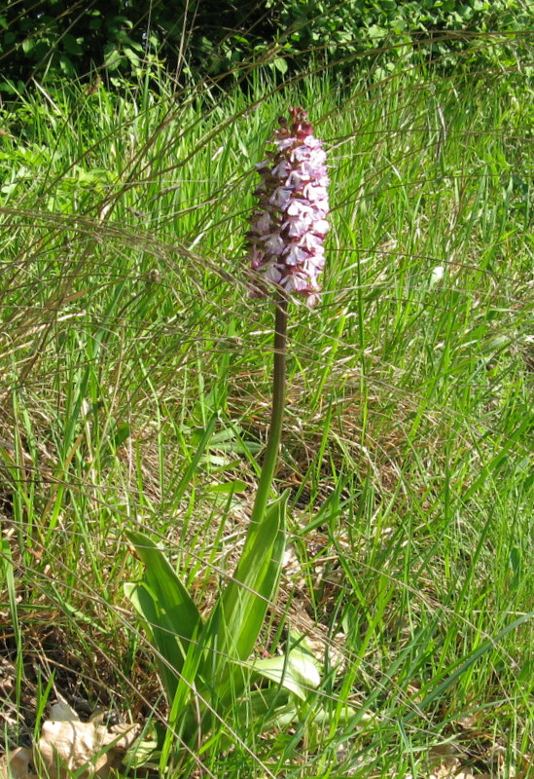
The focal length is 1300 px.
Prompt: Is the breadth of the pink flower at (291, 212) smaller than 0.03m? Return a boolean.
Response: false

Prompt: How far is the orchid plant at (252, 585) located from the broad green leaf at (248, 591)?
Response: 0.008m

Prompt: Would the orchid plant at (252, 585) make it through a 0.05m-wide passage? Return a boolean.
Response: false

Prompt: What is the distance between the camera and the broad green leaf at (248, 591)?
Response: 0.943m

Prompt: What's the biggest dimension of the pink flower at (291, 212)?
Response: 0.131m

